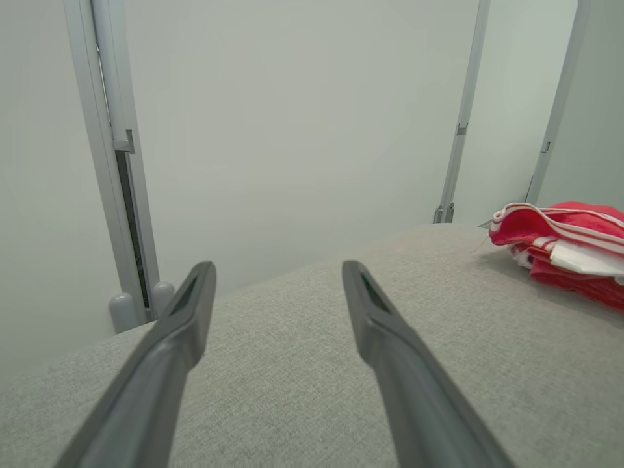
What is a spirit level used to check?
A spirit level is used to check whether a surface is perfectly horizontal or vertical.
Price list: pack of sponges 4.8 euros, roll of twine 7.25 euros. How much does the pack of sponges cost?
4.8 euros
I'm wondering how far the point at pixel x=591, y=253 is from the surface at x=275, y=324. (in millimeters)
294mm
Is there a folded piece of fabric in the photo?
Yes, a folded piece of fabric is on the right side.
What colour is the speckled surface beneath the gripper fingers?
The speckled surface is grey.
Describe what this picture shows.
Two gripper fingers reach over a grey speckled surface with a folded red and white cloth on the right and pale panels behind.
What depth does the camera see the point at pixel x=591, y=253 at, in millimeters?
299mm
